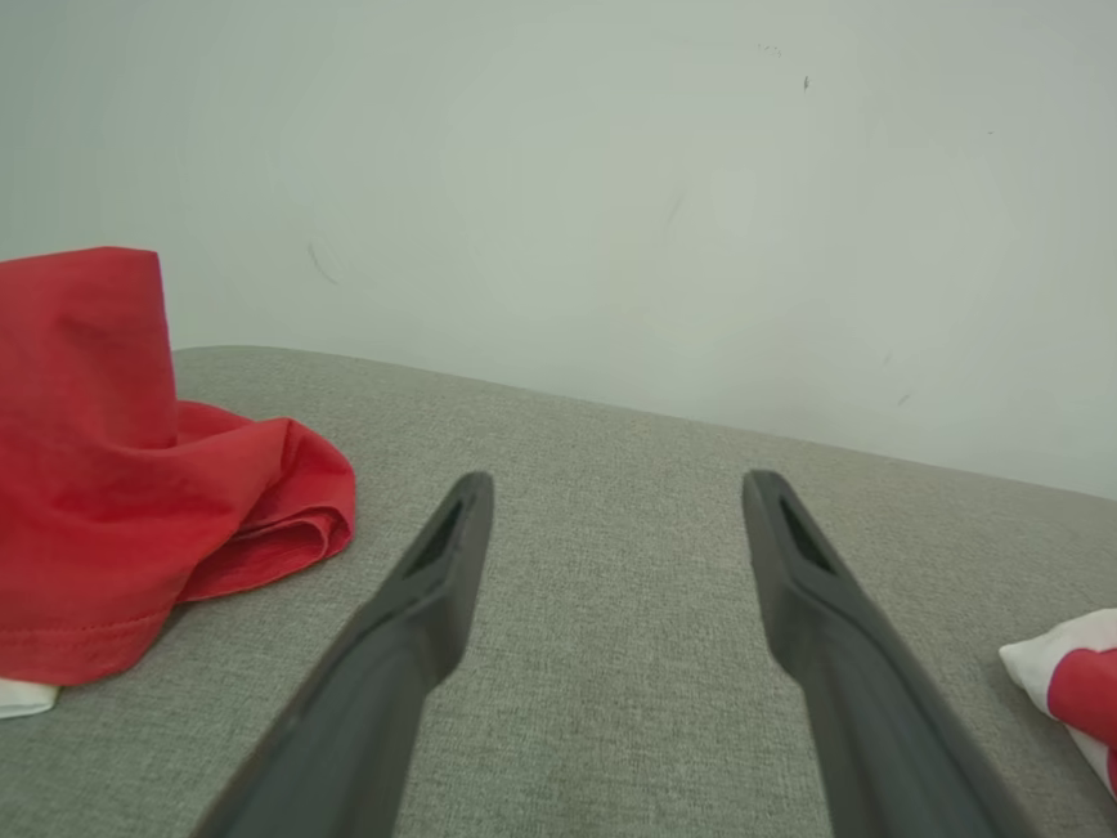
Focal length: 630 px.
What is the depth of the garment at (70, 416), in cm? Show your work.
Real span ≈ 13.1 cm
Edge pixels: (70, 254), (70, 684)
Apparent span = 684 - 254 = 430 px
Depth = focal length · real span / apparent span = 630 · 13.1 / 430 = 19.2 cm
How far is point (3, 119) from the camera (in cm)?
50.6
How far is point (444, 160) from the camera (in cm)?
51.5
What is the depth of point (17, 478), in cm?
18.4
